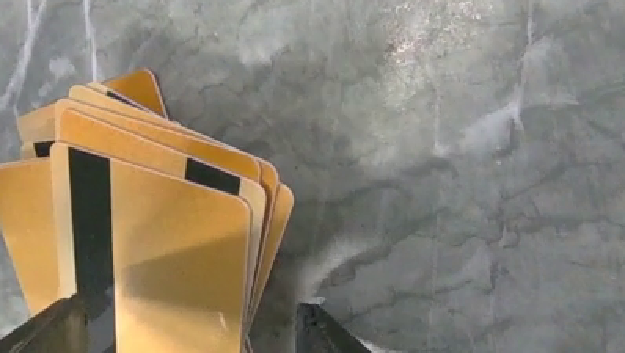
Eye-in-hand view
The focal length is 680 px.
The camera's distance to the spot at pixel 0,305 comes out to 21.5 centimeters.
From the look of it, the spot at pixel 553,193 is 12.3 centimeters from the camera.
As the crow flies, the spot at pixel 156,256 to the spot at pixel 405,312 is 5.4 centimeters.
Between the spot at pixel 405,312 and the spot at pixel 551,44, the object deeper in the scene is the spot at pixel 405,312.
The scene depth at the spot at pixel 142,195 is 14.0 centimeters.
